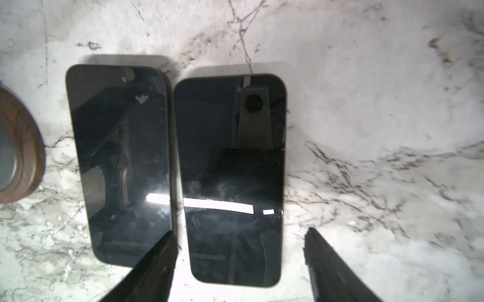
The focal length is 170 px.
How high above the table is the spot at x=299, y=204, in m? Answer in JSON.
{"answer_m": 0.00}

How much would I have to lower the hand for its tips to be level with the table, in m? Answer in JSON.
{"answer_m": 0.03}

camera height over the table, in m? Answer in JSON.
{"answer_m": 0.12}

